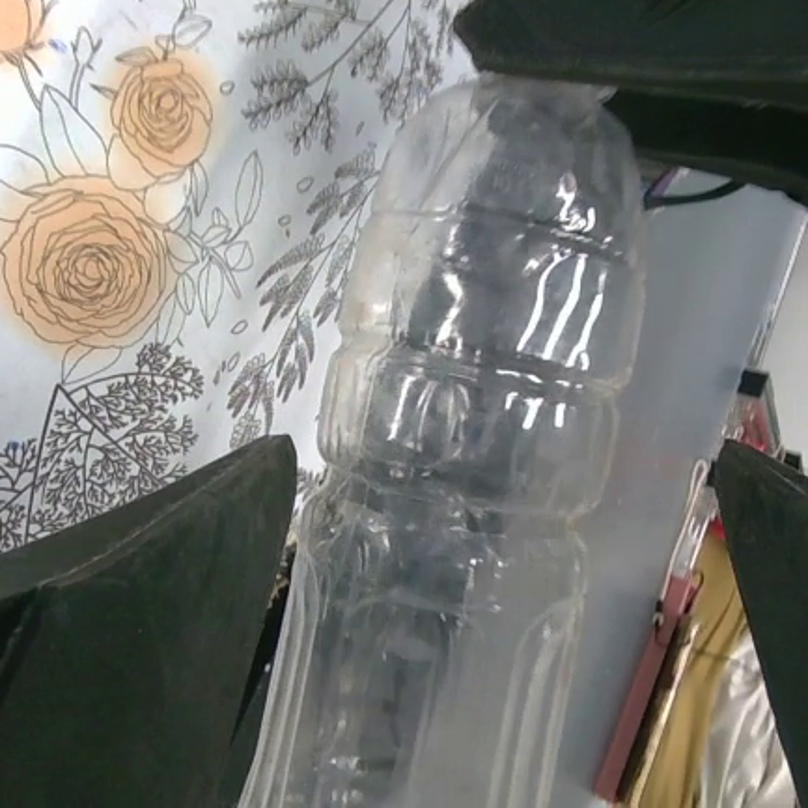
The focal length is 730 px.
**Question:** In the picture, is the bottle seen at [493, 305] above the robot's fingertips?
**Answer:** Yes.

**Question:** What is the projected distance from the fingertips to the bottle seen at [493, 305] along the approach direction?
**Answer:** Around 0.7 cm to go.

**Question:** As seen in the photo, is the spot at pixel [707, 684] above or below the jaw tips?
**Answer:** The spot at pixel [707, 684] appears below the jaw tips in the photo.

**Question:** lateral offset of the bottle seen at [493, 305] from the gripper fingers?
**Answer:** Probably 0.2 cm to the left.

